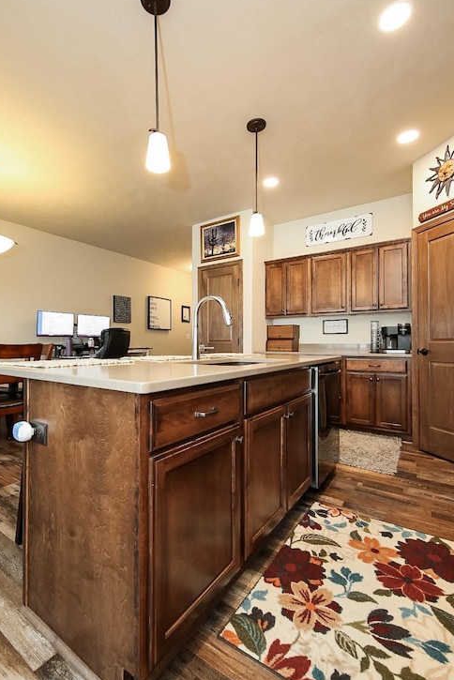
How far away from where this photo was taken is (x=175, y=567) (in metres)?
0.94

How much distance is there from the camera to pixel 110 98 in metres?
2.18

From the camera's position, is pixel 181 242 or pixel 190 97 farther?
pixel 181 242

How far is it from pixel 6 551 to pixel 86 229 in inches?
171

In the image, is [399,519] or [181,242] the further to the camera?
[181,242]

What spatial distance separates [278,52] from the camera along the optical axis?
6.29ft

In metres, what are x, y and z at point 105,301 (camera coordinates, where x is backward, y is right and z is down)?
(-5.67, -2.29, -0.72)

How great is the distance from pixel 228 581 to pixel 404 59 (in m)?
2.97

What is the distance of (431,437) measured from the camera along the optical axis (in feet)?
10.3

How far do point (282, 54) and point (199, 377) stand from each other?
2114mm

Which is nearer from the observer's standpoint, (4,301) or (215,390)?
(215,390)

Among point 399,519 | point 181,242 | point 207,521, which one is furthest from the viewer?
point 181,242

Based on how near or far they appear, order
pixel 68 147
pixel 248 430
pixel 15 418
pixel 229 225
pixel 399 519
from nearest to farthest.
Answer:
pixel 248 430, pixel 399 519, pixel 68 147, pixel 15 418, pixel 229 225

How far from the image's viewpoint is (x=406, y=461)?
115 inches

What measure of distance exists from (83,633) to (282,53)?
2.91 m

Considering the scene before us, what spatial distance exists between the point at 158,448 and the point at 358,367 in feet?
11.3

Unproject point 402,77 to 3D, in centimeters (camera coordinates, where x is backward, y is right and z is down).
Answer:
(-218, 113, -173)

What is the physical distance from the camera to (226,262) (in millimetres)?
4441

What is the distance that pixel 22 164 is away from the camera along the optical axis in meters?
2.92

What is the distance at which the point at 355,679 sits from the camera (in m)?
1.00

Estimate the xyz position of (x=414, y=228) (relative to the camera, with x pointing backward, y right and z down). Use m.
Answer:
(-3.34, 1.84, -1.12)

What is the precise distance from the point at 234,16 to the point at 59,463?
2.31 m

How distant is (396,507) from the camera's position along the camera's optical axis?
2087mm
